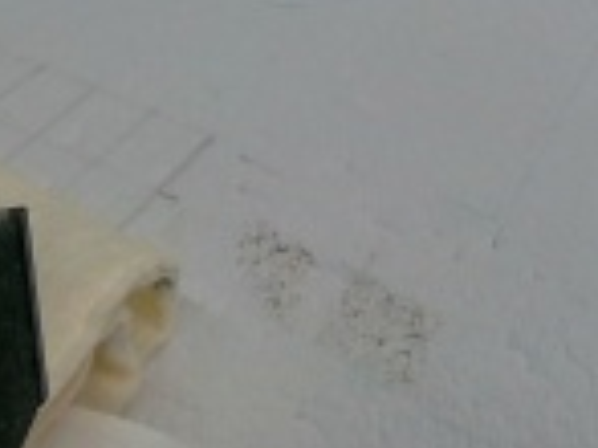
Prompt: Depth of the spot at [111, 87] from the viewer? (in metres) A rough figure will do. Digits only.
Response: 0.24

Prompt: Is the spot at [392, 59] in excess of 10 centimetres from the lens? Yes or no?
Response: yes

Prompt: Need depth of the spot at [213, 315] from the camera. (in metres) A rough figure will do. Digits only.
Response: 0.19

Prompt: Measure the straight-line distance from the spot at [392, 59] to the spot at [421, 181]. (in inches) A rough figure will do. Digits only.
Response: 2

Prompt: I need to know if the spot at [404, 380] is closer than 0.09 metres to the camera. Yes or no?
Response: no

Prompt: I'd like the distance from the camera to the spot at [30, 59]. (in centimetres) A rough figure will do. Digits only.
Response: 25

